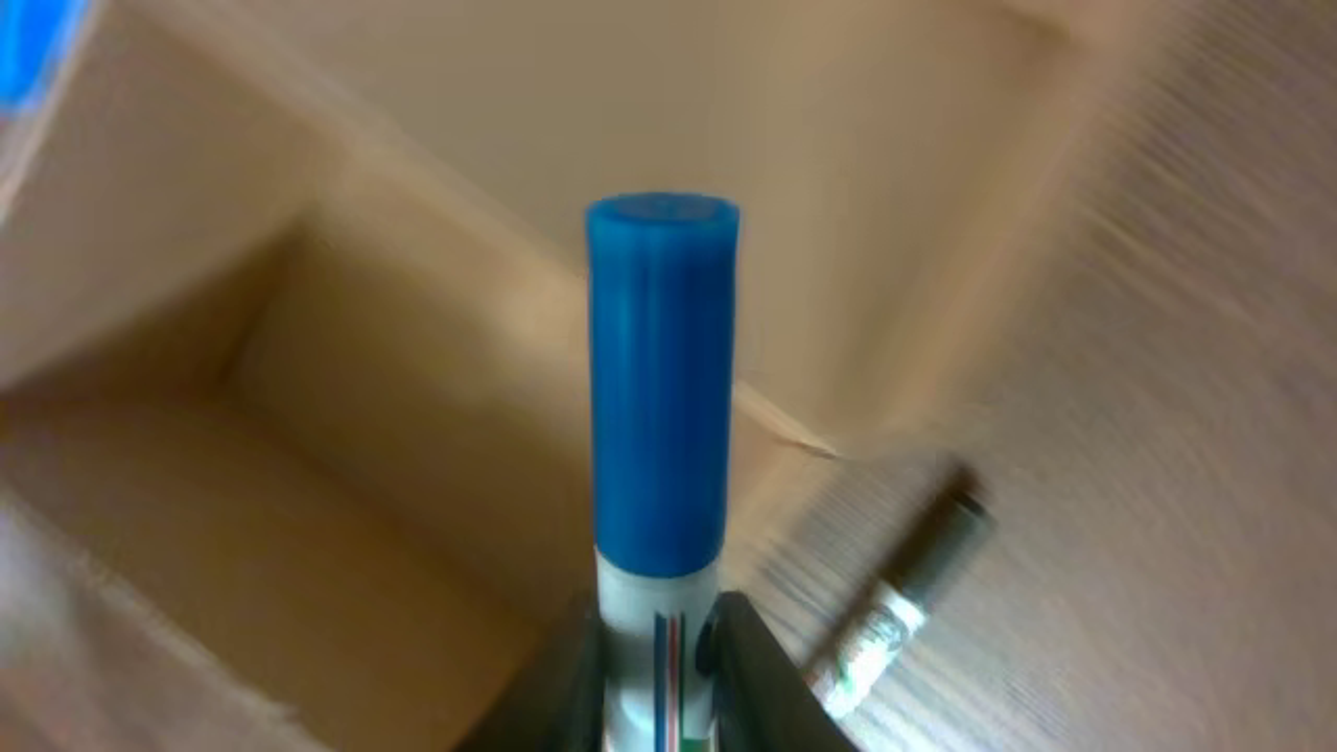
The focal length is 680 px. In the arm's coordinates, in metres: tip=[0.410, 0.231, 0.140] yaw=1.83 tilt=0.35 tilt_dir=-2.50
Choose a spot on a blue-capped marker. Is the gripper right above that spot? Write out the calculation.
Blue-capped marker: pixel (663, 397)
Spot straight below the gripper: (661, 622)
Offset right in the image ~ 0.003 m
Offset up in the image ~ 0.034 m
Image right, in the arm's axes = (cos(yaw), sin(yaw)) = (cos(1.83), sin(1.83)) = (-0.256, 0.967)
Image up, in the arm's axes = (-sin(yaw), cos(yaw)) = (-0.967, -0.256)
Move = offset right * image right + offset up * image up = 0.003 * (-0.256, 0.967) + 0.034 * (-0.967, -0.256) = (-0.034, -0.006) m
New position = tip + move = (0.410, 0.231) + (-0.034, -0.006) = (0.376, 0.225) m
Length of the move = sqrt((-0.034)**2 + (-0.006)**2) = 0.035 m
Lined up (within 0.02 m)? 0.035 >= 0.02, so no
